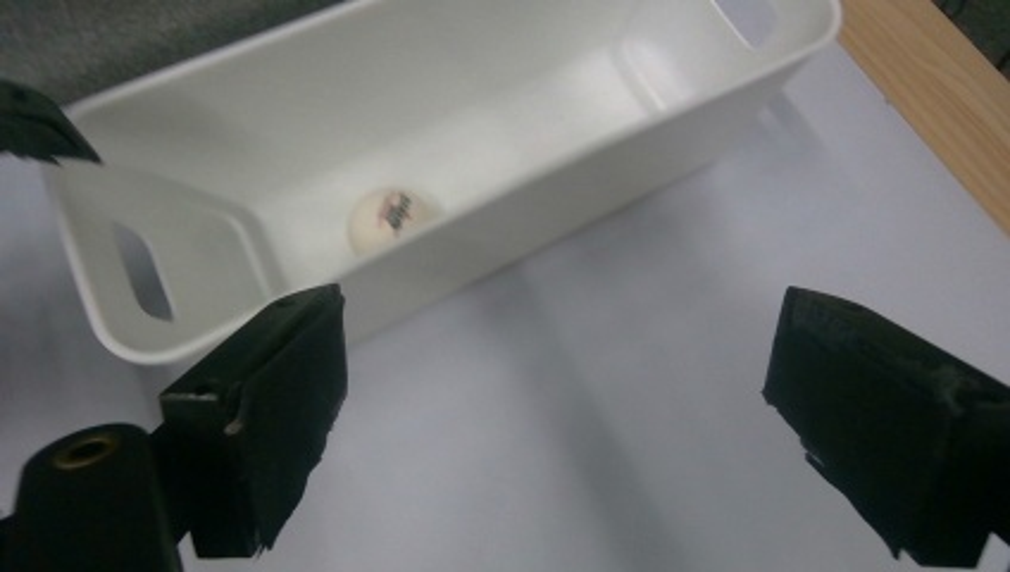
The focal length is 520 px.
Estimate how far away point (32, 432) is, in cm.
24.0
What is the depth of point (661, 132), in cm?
18.8
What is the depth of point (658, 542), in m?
0.23
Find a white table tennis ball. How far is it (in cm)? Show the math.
Position in the image: (391, 210)
Edges: (349, 238), (418, 195)
Size in the image = sqrt((418 - 349)^2 + (238 - 195)^2) = 81 px
Physical size ≈ 3.7 cm
Distance from the camera = focal length * physical size / size in the image = 520 * 3.7 / 81 = 23.8 cm
